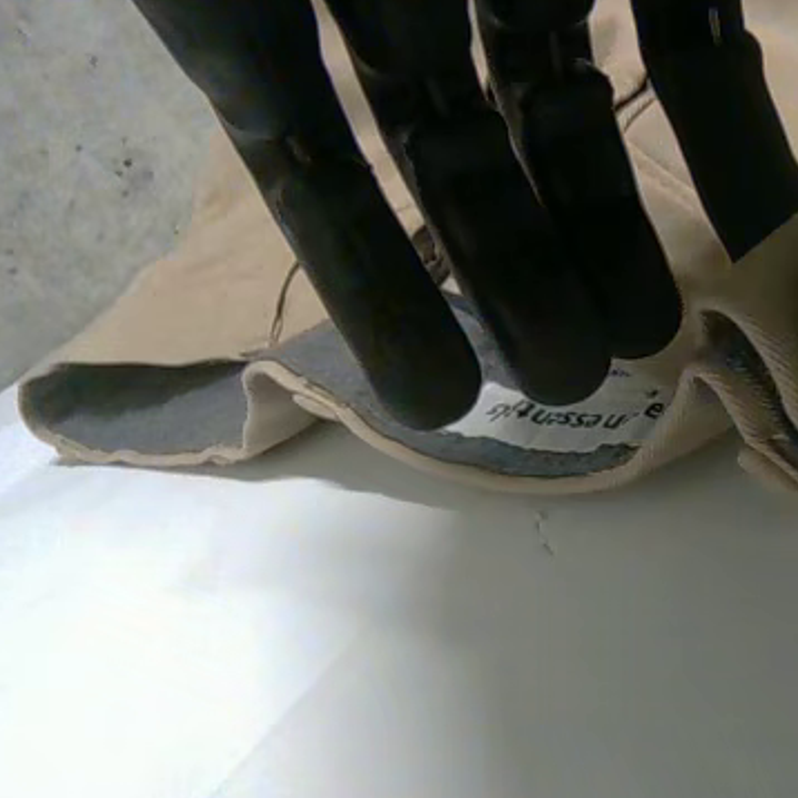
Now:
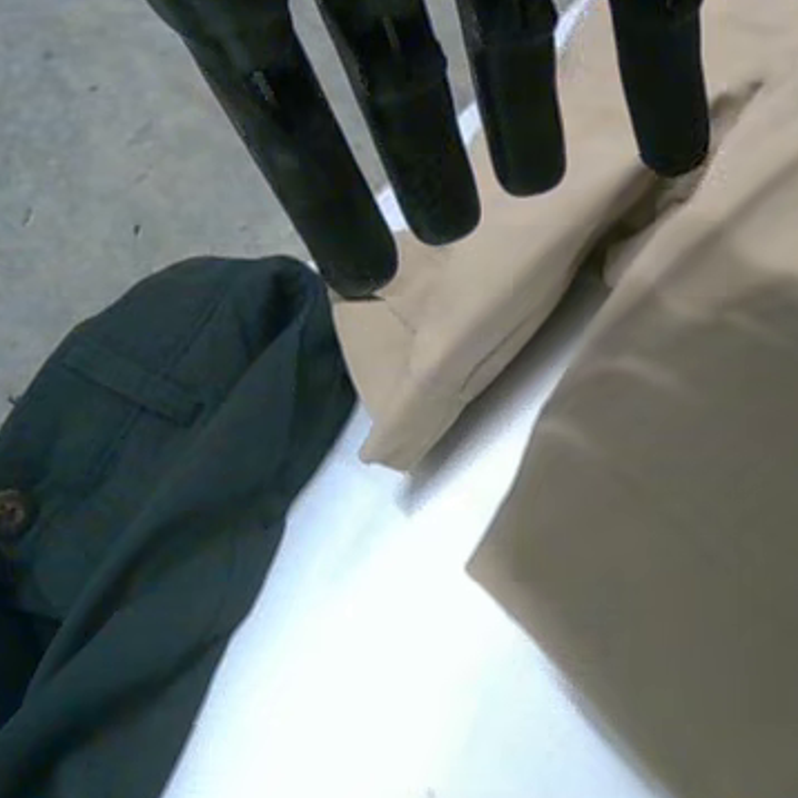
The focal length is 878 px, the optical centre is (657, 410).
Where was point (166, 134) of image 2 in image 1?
out of view
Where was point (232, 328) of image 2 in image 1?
out of view
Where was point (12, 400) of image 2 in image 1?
out of view
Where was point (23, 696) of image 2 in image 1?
out of view
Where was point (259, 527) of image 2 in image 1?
out of view
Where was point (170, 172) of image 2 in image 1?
out of view
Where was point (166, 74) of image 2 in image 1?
out of view
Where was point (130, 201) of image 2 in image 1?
out of view
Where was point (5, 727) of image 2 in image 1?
out of view
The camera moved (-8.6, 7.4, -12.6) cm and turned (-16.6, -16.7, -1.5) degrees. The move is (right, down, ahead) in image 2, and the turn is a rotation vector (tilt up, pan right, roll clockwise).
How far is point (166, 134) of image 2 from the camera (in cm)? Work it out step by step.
Same point in image 1: out of view, so can't triangulate
Depth: about 63.1 cm
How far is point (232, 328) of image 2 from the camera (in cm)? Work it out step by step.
Same point in image 1: out of view, so can't triangulate
Depth: about 37.6 cm
